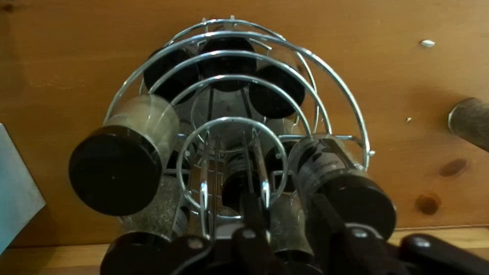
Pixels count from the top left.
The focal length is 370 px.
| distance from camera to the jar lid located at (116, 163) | 178 mm. |
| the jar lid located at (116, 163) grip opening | 43 mm. |
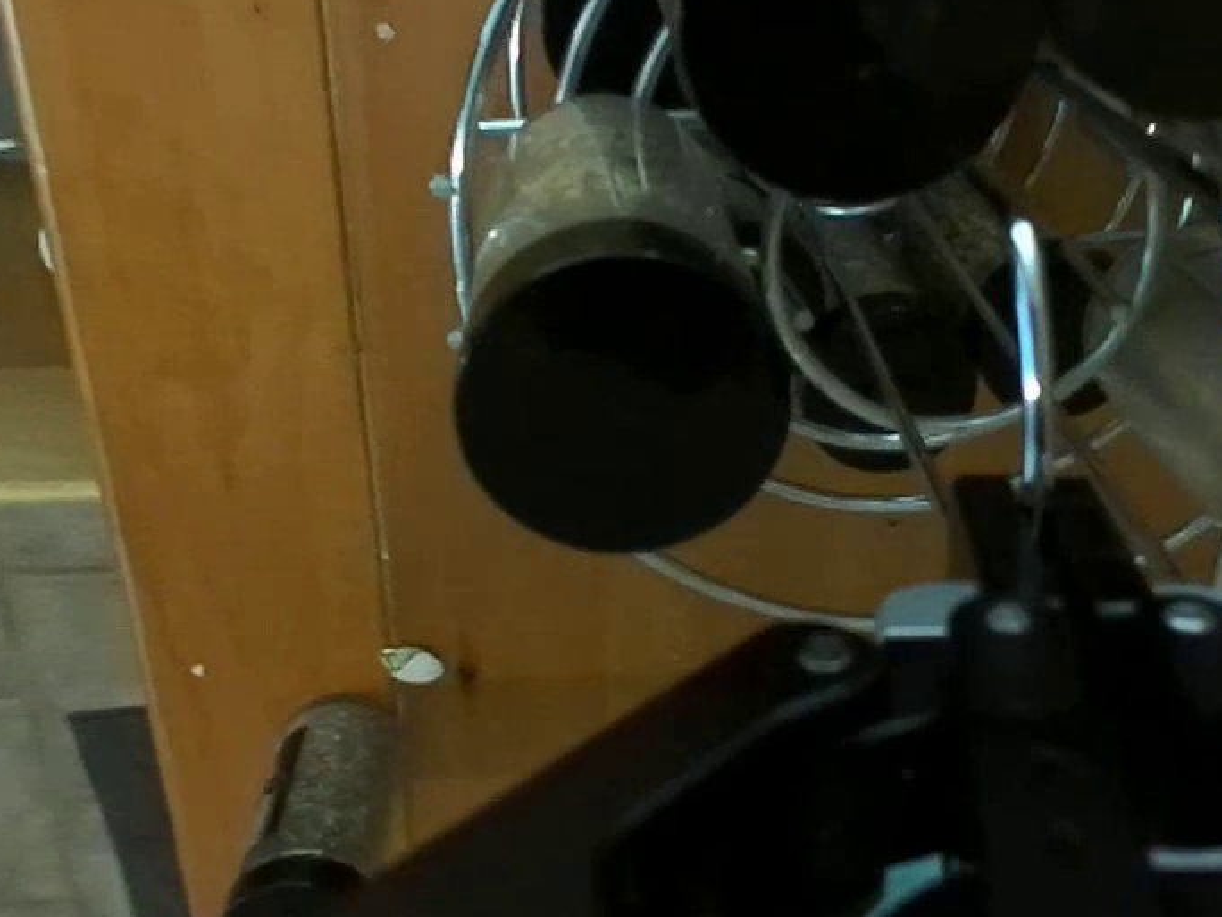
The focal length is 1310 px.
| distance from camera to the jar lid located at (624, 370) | 164 mm. |
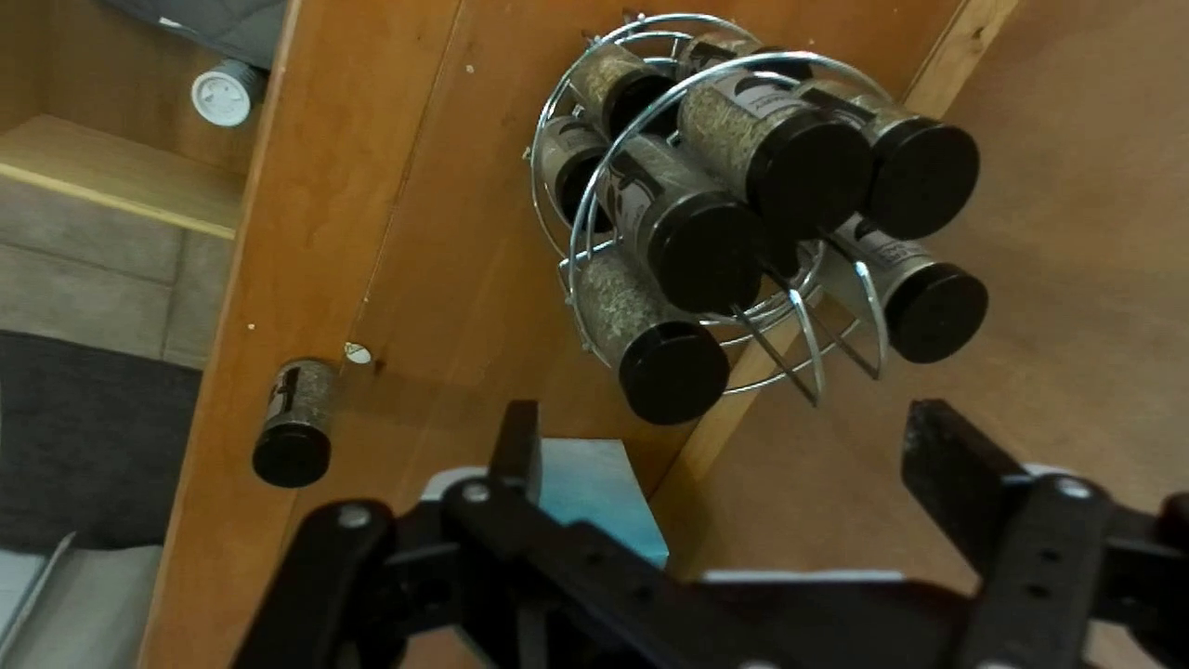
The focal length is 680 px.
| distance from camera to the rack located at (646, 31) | 406 mm. |
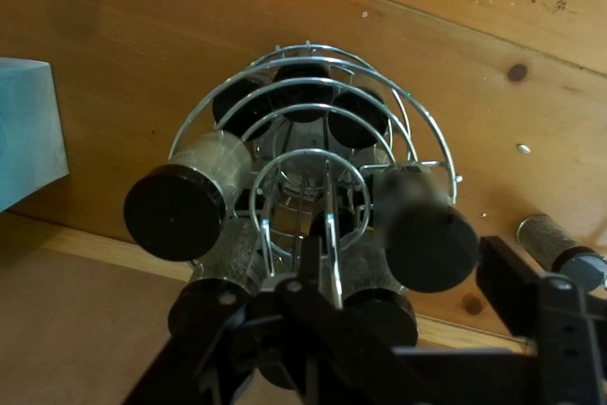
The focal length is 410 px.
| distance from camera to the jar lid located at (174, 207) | 182 mm. |
